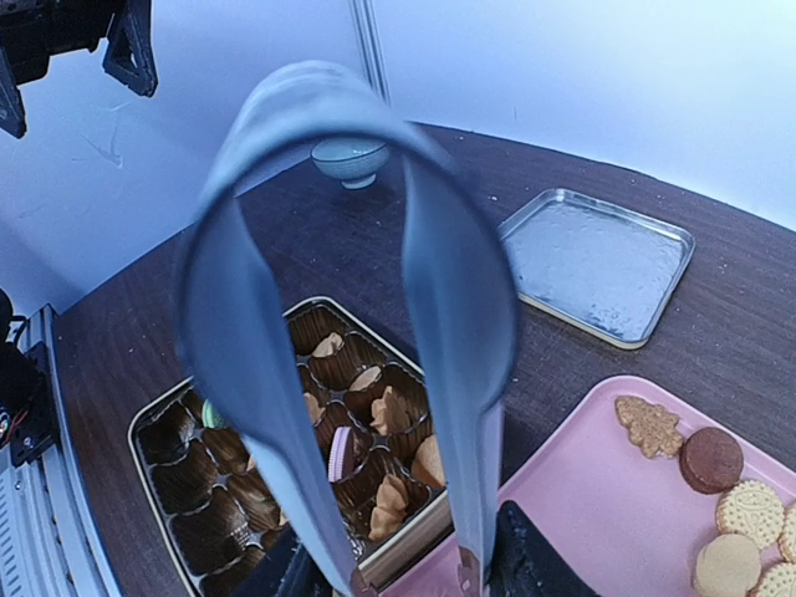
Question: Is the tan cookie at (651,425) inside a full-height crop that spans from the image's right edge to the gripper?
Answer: yes

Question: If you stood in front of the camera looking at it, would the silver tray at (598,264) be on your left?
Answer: yes

